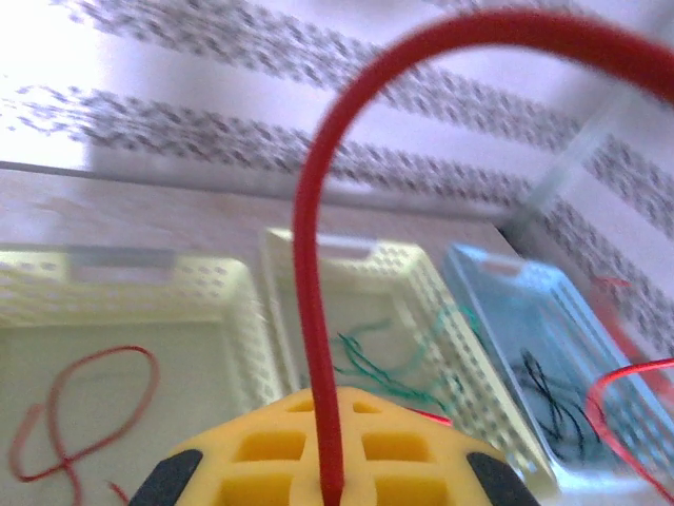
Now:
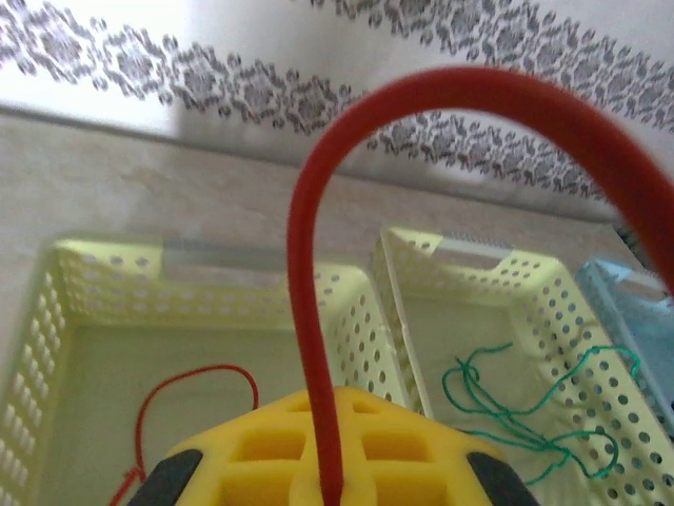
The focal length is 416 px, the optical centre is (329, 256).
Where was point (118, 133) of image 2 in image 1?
[32, 170]
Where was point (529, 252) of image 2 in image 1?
[394, 242]
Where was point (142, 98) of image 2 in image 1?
[49, 136]
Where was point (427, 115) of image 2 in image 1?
[310, 138]
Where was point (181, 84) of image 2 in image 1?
[86, 124]
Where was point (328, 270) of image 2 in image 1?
[214, 265]
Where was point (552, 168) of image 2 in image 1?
[430, 178]
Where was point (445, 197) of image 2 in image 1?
[340, 207]
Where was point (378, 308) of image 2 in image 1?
[254, 289]
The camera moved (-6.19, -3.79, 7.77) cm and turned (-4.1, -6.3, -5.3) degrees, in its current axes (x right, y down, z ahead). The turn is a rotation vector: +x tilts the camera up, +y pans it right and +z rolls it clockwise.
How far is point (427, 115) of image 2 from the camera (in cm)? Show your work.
Match in image 1: (310, 138)
Lens distortion: small
With the camera's turn undone = (310, 138) rotated by (4.1, 6.3, 5.3) degrees = (369, 106)
Shift in x = 369 - 427 = -58 px
Pixels from centre = 369 - 329 = 40 px
Depth = (focal length * move right - pixels from centre * move ahead) / shift = (416 * (-6.19) - 40 * 7.77) / (-58) = (-2575.04 - 310.8) / (-58) = -2885.84 / (-58) = 49.8 cm
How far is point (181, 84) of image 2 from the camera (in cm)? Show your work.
Match in image 1: (86, 124)
Lens distortion: small
With the camera's turn undone = (86, 124) rotated by (4.1, 6.3, 5.3) degrees = (152, 79)
Shift in x = 152 - 181 = -29 px
Pixels from centre = 152 - 329 = -177 px
Depth = (focal length * move right - pixels from centre * move ahead) / shift = (416 * (-6.19) - (-177) * 7.77) / (-29) = (-2575.04 - (-1375.29)) / (-29) = -1199.75 / (-29) = 41.4 cm
